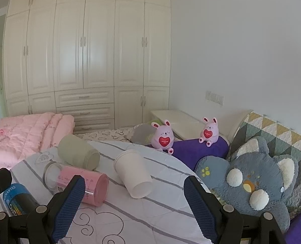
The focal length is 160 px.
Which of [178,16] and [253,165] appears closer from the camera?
[253,165]

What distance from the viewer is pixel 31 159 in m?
0.372

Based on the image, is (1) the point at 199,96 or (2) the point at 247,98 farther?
(1) the point at 199,96

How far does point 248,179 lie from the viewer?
584 millimetres

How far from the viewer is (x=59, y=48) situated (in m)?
1.575

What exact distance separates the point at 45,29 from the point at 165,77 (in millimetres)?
1811

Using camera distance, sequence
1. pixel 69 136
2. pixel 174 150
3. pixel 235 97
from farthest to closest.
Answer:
pixel 235 97 → pixel 174 150 → pixel 69 136

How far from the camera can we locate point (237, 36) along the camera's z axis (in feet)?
3.253

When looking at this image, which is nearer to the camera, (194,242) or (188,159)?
(194,242)

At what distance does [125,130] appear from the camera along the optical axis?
68.21 inches

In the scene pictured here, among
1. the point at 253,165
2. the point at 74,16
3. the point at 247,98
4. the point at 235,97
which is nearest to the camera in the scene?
the point at 253,165

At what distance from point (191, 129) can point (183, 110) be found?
59.0 cm

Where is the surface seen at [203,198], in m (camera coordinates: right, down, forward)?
(0.033, 0.045, 0.081)

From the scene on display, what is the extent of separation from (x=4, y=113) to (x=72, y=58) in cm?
129.1

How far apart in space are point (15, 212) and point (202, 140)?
90.8cm

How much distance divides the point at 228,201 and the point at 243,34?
1.178m

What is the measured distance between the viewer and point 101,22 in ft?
5.386

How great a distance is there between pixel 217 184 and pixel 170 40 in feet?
6.521

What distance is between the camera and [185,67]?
1793mm

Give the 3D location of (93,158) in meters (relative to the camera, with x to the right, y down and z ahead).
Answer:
(-0.142, 0.090, 0.365)

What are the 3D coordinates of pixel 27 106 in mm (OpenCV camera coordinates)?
(-1638, -256, 1623)

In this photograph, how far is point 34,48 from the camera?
4.702 feet

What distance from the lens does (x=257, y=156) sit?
2.017 ft
